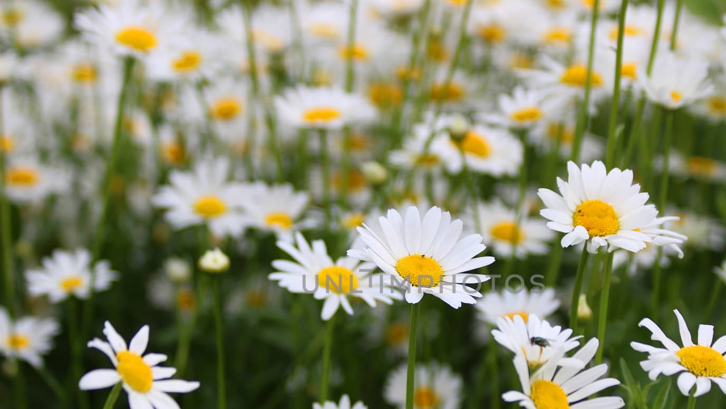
The length of the yellow pollen disc at pixel 703,360 is about 15 mm.
A ruler laid along the drooping daisy at pixel 426,254 would read about 44 mm.
